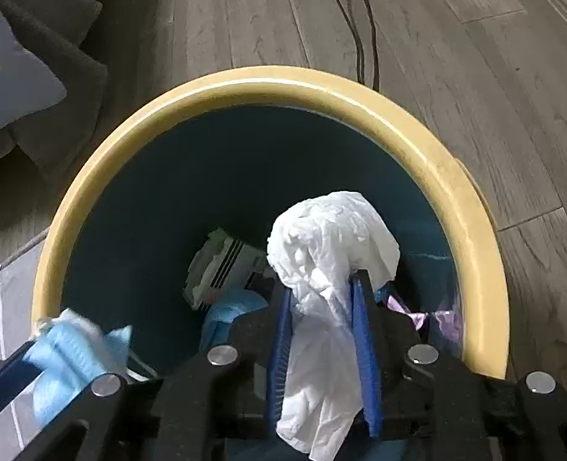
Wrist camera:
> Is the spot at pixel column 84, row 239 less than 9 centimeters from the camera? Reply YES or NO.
NO
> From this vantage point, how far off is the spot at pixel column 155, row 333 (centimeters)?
28.8
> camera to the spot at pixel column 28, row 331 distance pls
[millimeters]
248
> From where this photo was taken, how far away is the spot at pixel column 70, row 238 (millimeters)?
218
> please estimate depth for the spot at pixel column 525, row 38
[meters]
0.408
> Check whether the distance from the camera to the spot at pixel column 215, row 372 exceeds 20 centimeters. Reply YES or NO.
NO
